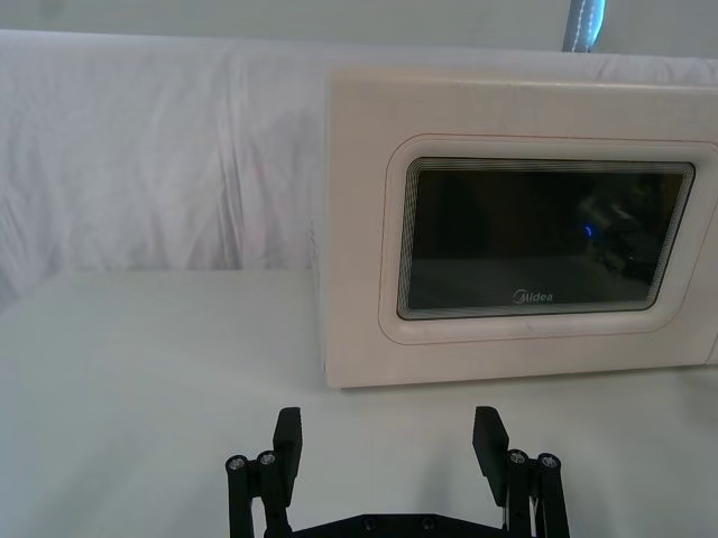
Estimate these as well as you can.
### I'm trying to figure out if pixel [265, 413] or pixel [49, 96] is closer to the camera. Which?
pixel [265, 413]

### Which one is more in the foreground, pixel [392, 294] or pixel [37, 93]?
pixel [392, 294]

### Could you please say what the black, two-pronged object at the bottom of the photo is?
It is the robot's gripper.

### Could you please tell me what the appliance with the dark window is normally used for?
Heating food

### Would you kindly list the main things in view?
Microwave, white cloth, white tabletop, black gripper

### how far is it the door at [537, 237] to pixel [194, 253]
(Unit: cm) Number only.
50.8

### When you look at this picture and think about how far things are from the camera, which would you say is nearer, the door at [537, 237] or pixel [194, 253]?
door at [537, 237]

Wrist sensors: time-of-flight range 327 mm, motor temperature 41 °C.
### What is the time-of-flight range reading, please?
The time-of-flight range reading is 327 mm.

